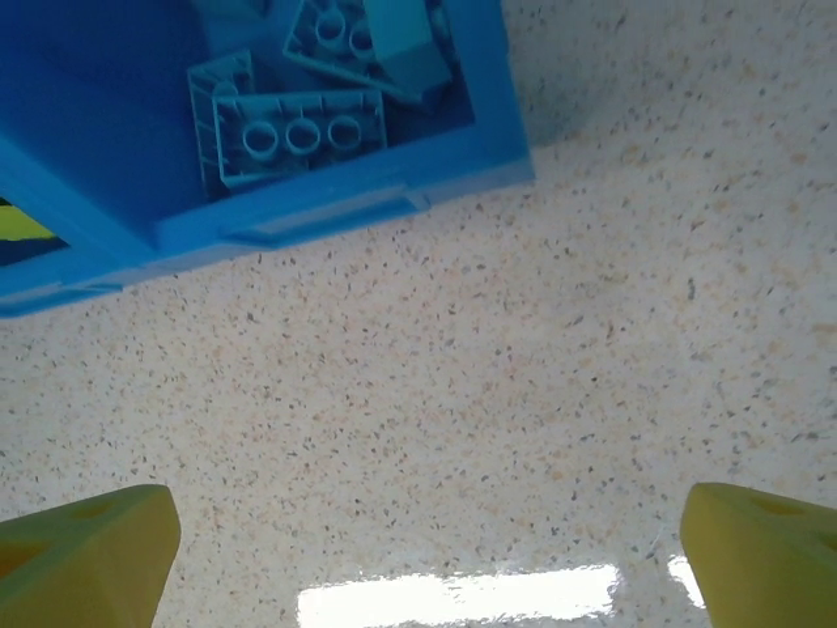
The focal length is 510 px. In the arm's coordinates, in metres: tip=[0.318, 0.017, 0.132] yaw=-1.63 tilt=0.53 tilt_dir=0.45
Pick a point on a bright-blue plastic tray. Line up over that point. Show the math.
Bright-blue plastic tray: pixel (97, 124)
Where the gripper would land: (510, 402)
Offset right in the picture ~ -0.130 m
Offset up in the picture ~ 0.102 m
Picture right, in the arm's axes = (cos(yaw), sin(yaw)) = (cos(-1.63), sin(-1.63)) = (-0.059, -0.998)
Picture up, in the arm's axes = (-sin(yaw), cos(yaw)) = (0.998, -0.059)
Move = offset right * picture right + offset up * picture up = -0.130 * (-0.059, -0.998) + 0.102 * (0.998, -0.059) = (0.109, 0.124) m
Goal = tip + move = (0.318, 0.017) + (0.109, 0.124) = (0.427, 0.141) m
Distance to move = sqrt(0.109**2 + 0.124**2) = 0.165 m
Lined up to begin with (within 0.02 m)? 0.165 >= 0.02, so no
